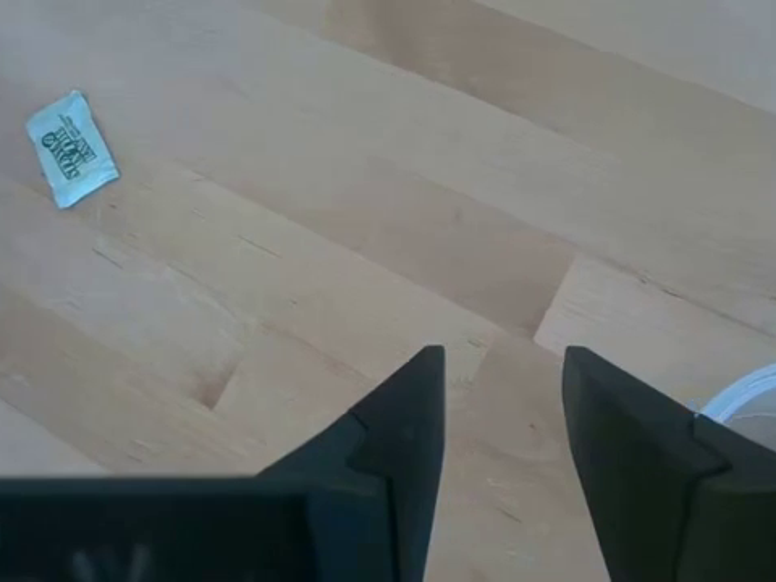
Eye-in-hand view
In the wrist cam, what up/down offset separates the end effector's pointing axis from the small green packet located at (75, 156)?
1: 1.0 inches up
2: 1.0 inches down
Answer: 1
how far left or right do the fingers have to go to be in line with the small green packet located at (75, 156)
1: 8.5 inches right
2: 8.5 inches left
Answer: 2
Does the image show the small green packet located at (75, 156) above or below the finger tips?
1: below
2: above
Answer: 2
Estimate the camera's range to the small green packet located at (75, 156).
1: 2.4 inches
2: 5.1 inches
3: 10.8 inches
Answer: 3
